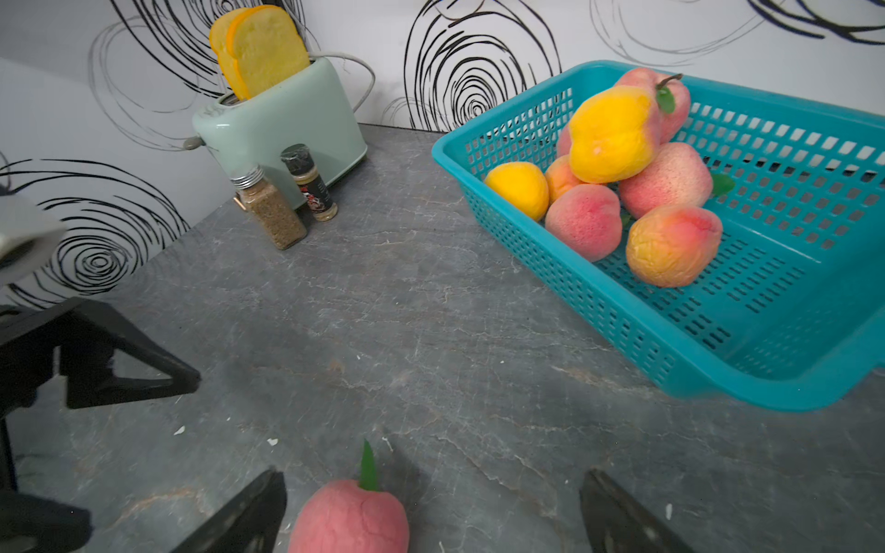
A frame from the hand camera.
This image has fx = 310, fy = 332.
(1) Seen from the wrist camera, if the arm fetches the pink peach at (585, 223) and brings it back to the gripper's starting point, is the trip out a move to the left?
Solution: no
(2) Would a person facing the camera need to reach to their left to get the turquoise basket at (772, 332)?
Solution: yes
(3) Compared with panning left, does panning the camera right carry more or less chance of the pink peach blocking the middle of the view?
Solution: more
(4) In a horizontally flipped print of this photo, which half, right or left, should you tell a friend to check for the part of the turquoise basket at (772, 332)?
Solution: left
